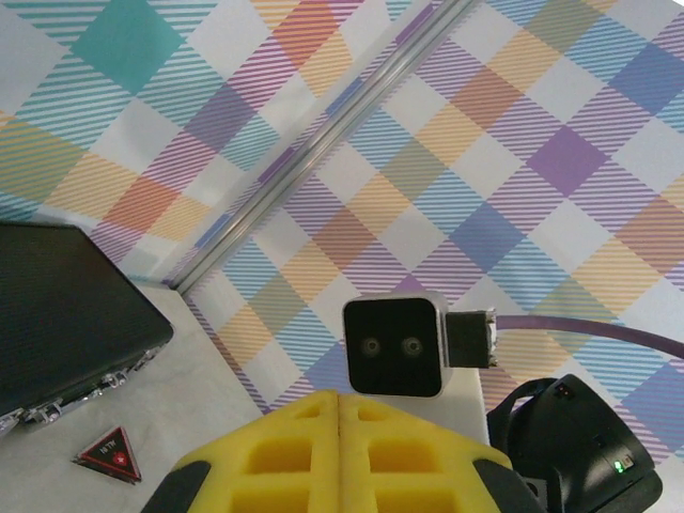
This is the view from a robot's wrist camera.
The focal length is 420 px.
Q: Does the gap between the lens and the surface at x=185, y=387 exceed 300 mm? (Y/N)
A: Y
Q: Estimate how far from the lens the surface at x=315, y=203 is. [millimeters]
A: 798 mm
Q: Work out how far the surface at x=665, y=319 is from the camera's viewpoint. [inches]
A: 24.1 in
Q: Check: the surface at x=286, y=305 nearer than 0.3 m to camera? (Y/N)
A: N
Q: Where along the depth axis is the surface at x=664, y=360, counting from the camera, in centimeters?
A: 60.4 cm
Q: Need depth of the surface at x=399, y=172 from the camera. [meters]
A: 0.759 m
